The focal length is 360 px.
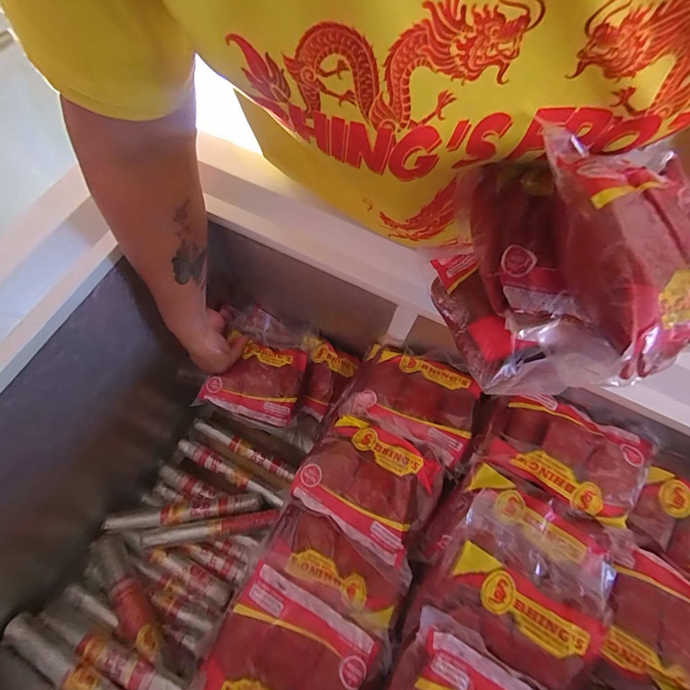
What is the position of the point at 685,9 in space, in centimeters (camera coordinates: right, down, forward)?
(13.1, -12.9, 13.9)

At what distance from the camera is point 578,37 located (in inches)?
5.65

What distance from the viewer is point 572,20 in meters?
0.14

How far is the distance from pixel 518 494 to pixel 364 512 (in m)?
0.14

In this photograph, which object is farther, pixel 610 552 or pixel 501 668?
pixel 610 552

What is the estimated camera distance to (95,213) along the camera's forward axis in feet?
1.14

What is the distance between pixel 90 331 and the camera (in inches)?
14.67

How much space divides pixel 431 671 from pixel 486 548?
0.313 feet

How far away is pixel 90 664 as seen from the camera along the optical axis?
1.405ft

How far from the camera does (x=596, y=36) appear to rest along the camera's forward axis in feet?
0.46

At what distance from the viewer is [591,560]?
29.8 centimetres

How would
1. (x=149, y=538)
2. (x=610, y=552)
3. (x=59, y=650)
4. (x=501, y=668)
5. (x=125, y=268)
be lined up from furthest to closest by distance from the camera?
(x=149, y=538)
(x=59, y=650)
(x=125, y=268)
(x=610, y=552)
(x=501, y=668)

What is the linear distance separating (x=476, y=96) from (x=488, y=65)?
0.01 meters

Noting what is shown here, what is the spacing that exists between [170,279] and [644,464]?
46.6 centimetres

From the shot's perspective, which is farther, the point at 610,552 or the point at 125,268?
the point at 125,268

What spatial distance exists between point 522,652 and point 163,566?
19.73 inches

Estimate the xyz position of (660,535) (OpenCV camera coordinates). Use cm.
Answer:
(27.7, 16.8, 31.8)

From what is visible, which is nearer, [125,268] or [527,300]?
[527,300]

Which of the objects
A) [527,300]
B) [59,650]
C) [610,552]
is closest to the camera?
[527,300]

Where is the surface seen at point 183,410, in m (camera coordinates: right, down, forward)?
(-0.294, 0.119, 0.658)

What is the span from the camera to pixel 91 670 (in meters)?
0.42

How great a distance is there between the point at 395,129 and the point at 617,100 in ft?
0.33

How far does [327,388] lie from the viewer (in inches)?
19.65
